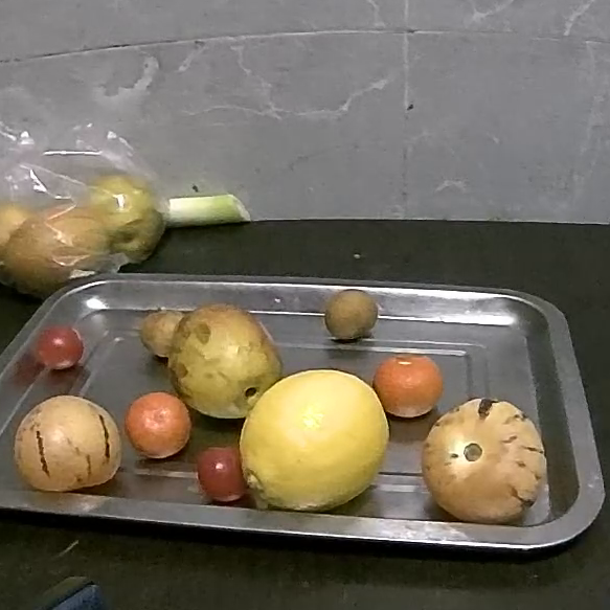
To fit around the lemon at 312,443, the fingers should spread 2.4 inches.
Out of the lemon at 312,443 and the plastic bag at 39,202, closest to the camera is the lemon.
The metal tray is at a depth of 17.5 inches.
